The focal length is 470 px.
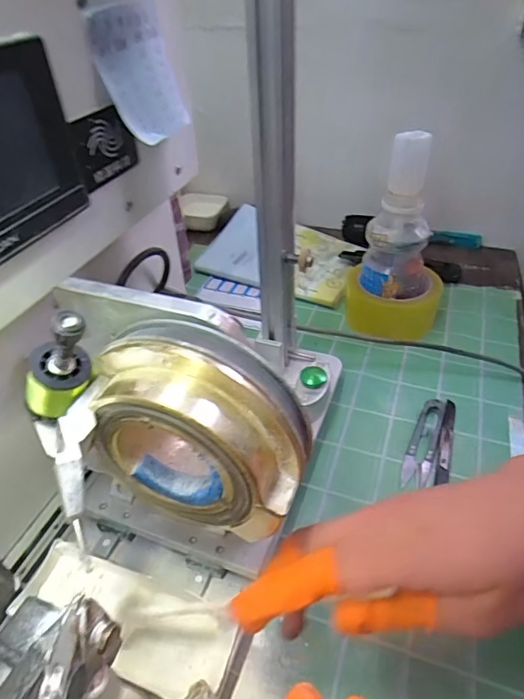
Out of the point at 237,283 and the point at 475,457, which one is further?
the point at 237,283

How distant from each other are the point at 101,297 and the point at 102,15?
17.0cm

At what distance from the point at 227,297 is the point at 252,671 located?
40.7 centimetres

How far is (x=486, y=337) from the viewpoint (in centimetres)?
51.5

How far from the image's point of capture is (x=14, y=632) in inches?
7.74

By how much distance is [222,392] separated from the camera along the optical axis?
0.690ft

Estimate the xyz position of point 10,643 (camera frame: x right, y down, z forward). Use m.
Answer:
(-0.103, 0.121, 0.194)

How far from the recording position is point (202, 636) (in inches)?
11.14

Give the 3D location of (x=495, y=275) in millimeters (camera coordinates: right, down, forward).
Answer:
(297, -94, 599)

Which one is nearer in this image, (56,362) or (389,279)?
(56,362)

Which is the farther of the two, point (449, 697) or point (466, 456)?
point (466, 456)

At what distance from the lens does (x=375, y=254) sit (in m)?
0.480

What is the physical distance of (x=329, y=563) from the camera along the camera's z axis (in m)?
0.226

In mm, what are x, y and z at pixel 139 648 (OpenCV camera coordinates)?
(-73, 178, 281)

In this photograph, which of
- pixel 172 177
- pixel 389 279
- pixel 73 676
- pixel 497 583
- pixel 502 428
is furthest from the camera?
pixel 389 279

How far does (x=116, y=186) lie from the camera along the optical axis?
30.7 centimetres

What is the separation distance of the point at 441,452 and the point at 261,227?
24.2 centimetres

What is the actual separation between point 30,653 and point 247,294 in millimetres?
463

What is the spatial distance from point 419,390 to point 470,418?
54 millimetres

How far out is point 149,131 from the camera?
0.303 m

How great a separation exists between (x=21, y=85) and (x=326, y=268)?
43.0 cm

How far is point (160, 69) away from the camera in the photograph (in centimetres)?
32.2

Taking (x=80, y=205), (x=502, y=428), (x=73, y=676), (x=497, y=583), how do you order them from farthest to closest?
(x=502, y=428), (x=80, y=205), (x=497, y=583), (x=73, y=676)
